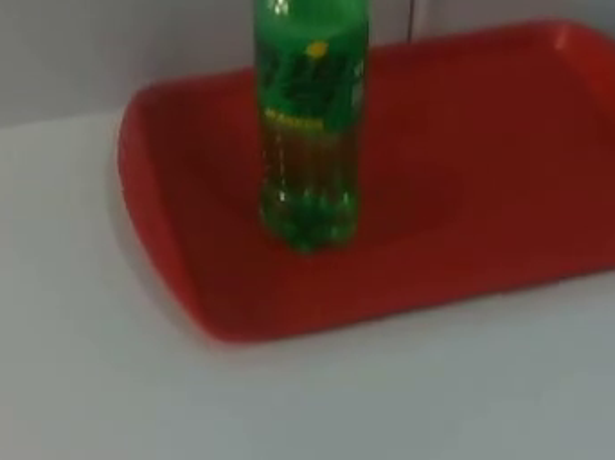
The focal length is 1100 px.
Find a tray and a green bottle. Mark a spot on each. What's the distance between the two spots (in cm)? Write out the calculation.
Tray: at (534, 155), depth ≈ 75.3 cm
Green bottle: at (310, 15), depth ≈ 57.1 cm
Gap across the image ≈ 16.1 cm
Depth gap = 75.3 − 57.1 = 18.2 cm
Straight-line distance = √(gap across the image² + depth gap²) = √(16.1² + 18.2²) = 24.3 cm
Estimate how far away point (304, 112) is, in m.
0.605
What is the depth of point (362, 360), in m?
0.631
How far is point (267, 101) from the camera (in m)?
0.614
